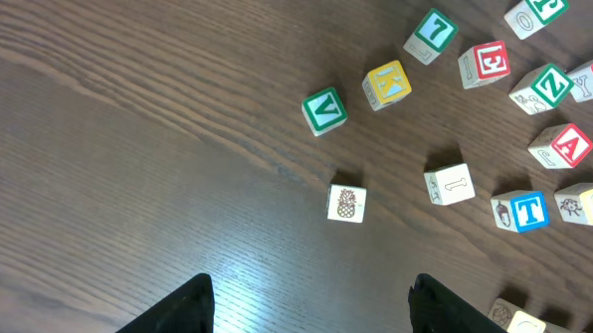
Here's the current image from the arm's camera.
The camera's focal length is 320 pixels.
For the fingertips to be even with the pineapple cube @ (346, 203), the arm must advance 168 mm.
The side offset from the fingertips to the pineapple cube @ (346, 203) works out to 32 mm to the right.
